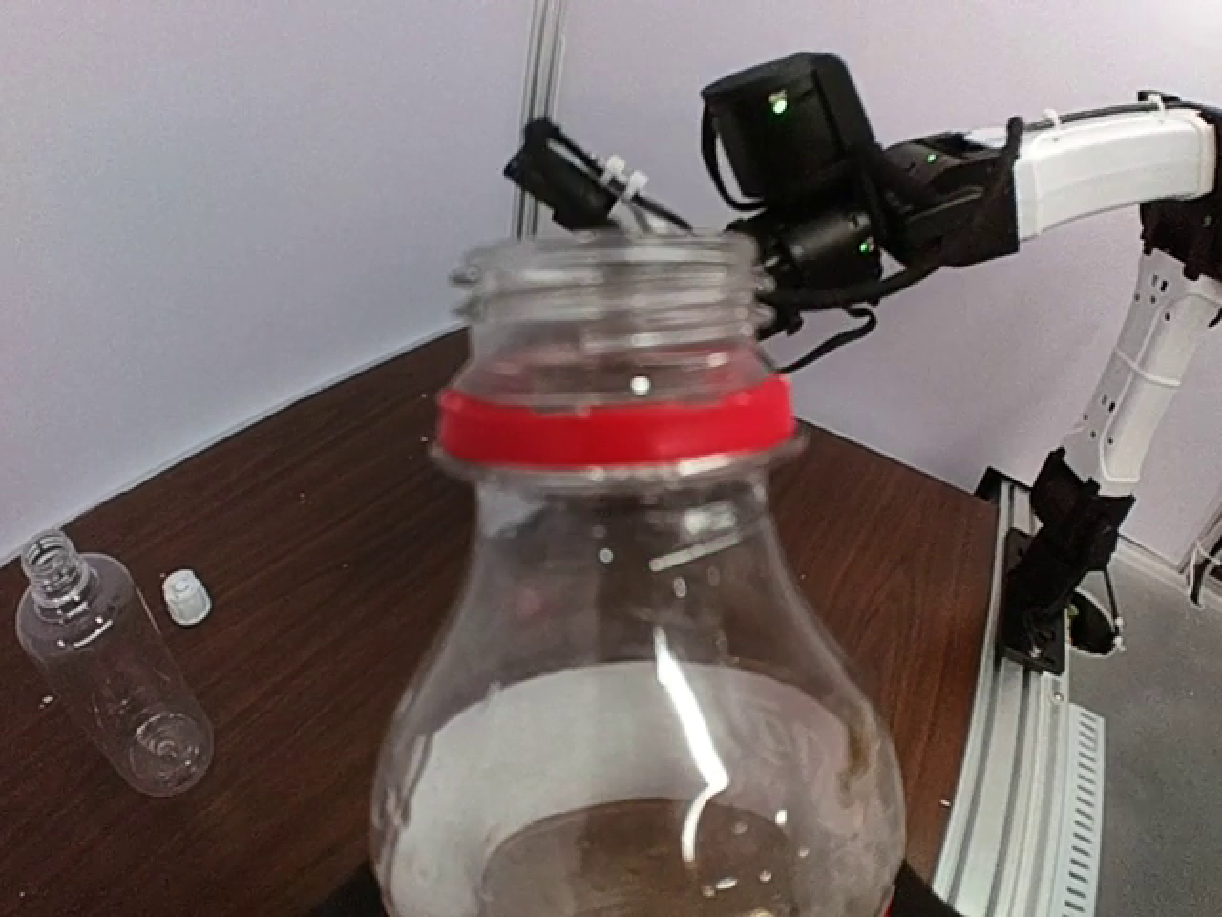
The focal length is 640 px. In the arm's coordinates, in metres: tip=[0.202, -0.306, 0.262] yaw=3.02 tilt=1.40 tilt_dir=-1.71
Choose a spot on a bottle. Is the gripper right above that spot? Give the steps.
Bottle: at (634, 730)
Spot straight below the gripper: (634, 810)
Offset right in the image ≈ -0.006 m
Offset up in the image ≈ -0.011 m, ignoring height (the point only appears above the landing spot because of the viewpoint)
Image right, in the arm's axes = (cos(yaw), sin(yaw)) = (cos(3.02), sin(3.02)) = (-0.993, 0.121)
Image up, in the arm's axes = (-sin(yaw), cos(yaw)) = (-0.121, -0.993)
Move = offset right · image right + offset up · image up = -0.006 · (-0.993, 0.121) + (-0.011) · (-0.121, -0.993) = (0.007, 0.010) m
Target = tip + move = (0.202, -0.306) + (0.007, 0.010) = (0.209, -0.296) m
Length of the move = √(0.007² + 0.010²) = 0.012 m
Lined up (within 0.02 m)? 0.012 < 0.02, so yes
